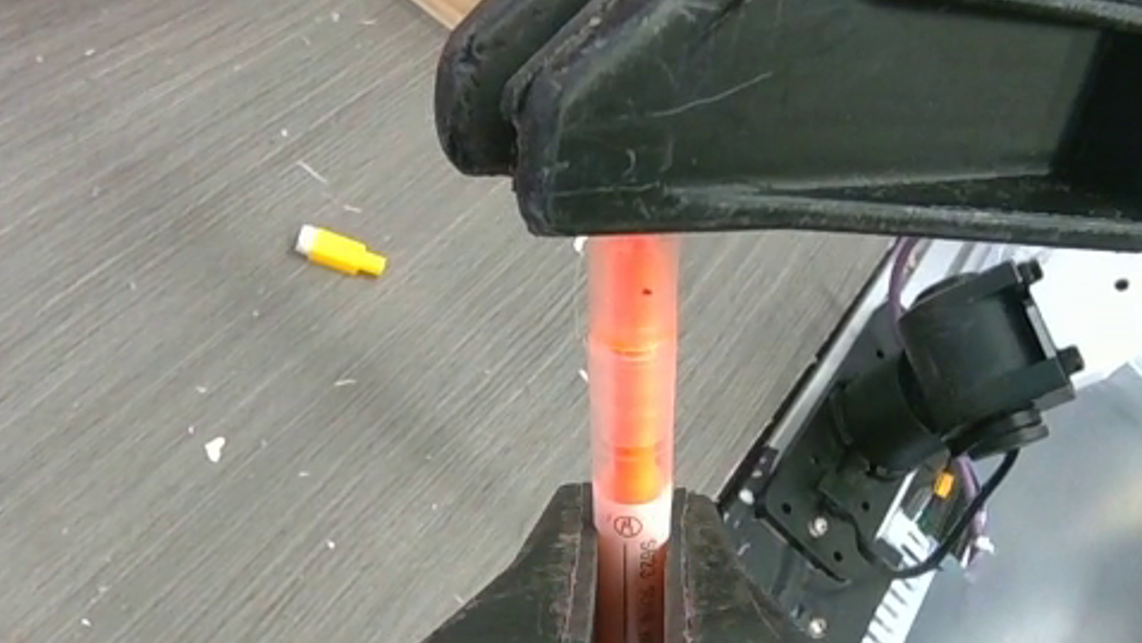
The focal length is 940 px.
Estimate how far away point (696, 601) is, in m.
0.097
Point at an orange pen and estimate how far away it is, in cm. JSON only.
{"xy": [634, 639], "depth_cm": 12.4}
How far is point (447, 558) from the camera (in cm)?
42.5
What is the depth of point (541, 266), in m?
0.511
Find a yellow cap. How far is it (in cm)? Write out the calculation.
Position in the image: (340, 252)
Endpoints: (296, 237), (385, 267)
Span in the image = sqrt((385 - 296)^2 + (267 - 237)^2) = 94 px
True span: about 4.3 cm
Depth = focal length * true span / span in the image = 940 * 4.3 / 94 = 43.0 cm
